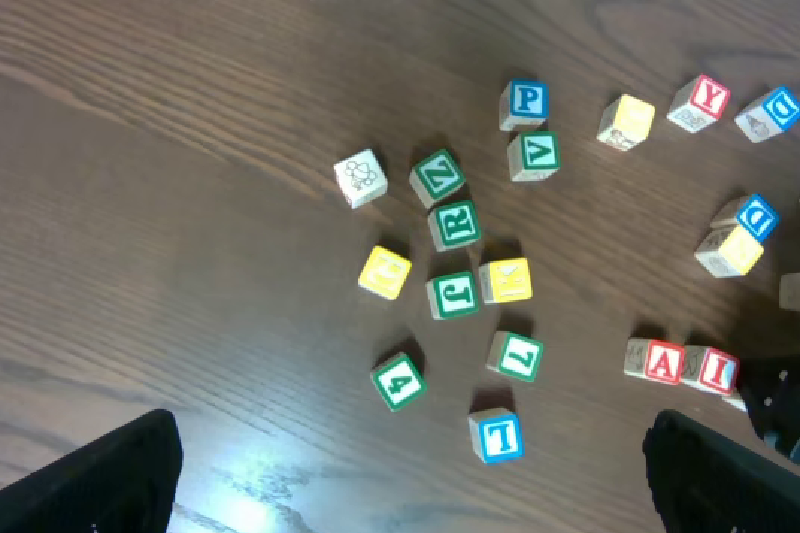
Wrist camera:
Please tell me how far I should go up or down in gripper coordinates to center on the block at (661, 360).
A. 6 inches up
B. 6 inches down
B
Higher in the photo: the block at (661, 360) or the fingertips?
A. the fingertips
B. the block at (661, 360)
B
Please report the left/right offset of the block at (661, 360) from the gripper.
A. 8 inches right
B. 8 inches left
A
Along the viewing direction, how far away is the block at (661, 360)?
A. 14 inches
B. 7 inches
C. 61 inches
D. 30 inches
A
